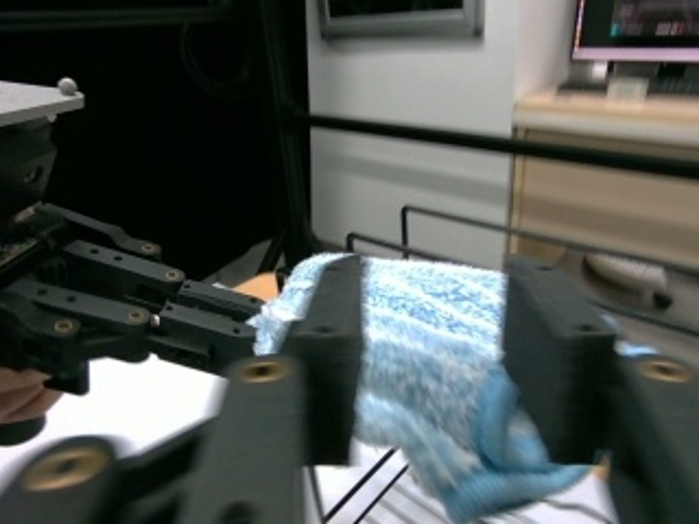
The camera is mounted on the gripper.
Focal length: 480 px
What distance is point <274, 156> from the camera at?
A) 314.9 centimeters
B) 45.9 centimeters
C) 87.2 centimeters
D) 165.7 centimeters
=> D
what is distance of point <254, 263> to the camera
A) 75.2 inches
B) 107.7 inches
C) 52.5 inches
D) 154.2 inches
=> A
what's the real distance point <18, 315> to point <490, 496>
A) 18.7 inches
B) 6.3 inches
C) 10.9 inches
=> B
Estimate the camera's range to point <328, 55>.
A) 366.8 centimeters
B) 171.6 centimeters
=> B
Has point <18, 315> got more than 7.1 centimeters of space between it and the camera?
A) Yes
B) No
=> A
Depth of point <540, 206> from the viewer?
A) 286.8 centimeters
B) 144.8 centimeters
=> B
